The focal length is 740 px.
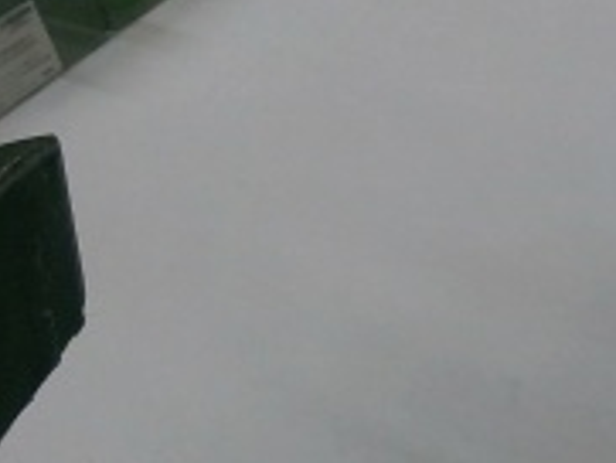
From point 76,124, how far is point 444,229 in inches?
5.43

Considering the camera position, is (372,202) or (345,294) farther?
(372,202)

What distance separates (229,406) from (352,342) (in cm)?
3.1

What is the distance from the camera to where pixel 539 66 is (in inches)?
9.27

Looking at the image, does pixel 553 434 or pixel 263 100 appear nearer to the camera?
pixel 553 434

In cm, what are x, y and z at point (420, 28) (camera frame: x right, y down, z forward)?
(4.2, -7.5, 26.5)

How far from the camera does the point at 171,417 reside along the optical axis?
171mm

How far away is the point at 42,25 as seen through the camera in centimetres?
27.1

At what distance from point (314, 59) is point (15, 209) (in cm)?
19.5

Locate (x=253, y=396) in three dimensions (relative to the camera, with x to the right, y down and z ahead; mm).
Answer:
(-11, 36, 170)

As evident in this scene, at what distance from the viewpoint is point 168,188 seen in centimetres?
22.7

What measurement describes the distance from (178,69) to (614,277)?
174 millimetres

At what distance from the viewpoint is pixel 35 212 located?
0.08 meters

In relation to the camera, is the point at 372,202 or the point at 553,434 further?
the point at 372,202

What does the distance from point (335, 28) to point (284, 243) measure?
111mm

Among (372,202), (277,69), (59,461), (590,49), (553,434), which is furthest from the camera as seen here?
(277,69)

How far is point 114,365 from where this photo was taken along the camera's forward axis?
0.18 meters

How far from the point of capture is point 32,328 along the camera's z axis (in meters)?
0.09

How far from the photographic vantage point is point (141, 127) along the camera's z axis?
0.25 meters

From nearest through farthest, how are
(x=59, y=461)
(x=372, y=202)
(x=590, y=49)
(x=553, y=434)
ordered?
(x=553, y=434) → (x=59, y=461) → (x=372, y=202) → (x=590, y=49)

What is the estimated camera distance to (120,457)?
16.7 centimetres

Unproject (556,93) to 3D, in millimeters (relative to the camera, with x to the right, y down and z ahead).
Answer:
(78, -43, 223)

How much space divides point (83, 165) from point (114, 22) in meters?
0.08
